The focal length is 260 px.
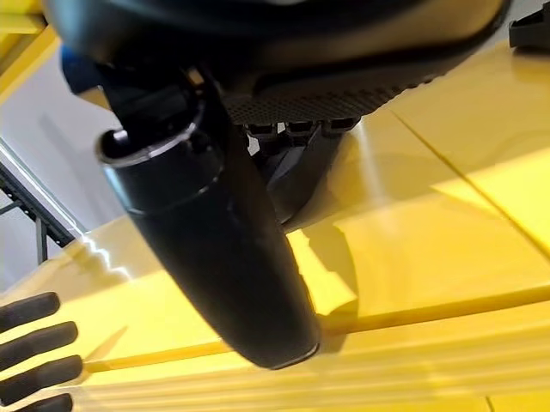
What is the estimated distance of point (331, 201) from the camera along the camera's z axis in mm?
197

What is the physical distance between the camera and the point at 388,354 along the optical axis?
0.103m

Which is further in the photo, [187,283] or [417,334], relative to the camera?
[417,334]

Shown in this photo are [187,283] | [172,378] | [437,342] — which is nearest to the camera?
[187,283]

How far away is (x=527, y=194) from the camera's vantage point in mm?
127

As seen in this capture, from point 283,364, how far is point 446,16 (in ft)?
0.345

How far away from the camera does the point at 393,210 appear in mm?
156

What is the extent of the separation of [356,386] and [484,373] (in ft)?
0.158

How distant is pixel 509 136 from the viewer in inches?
6.57

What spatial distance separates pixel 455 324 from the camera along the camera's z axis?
0.097 metres

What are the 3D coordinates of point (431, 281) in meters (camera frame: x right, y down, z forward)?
(0.068, 0.030, 0.112)

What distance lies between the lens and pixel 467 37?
0.142 ft

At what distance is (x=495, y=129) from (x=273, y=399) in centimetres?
21.8

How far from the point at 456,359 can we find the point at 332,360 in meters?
0.047

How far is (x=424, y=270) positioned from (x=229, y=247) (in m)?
0.098

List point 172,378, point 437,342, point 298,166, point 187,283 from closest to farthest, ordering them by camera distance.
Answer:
point 187,283 < point 437,342 < point 172,378 < point 298,166

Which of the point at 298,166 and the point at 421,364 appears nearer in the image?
the point at 421,364

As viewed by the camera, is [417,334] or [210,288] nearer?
[210,288]

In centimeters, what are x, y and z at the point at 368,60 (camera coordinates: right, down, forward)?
(1.7, -2.9, 4.9)

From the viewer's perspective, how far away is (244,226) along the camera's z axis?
0.209 ft

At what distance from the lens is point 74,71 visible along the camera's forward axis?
0.169 feet

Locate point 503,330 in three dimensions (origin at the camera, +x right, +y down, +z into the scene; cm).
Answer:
(7.9, 4.1, 8.9)
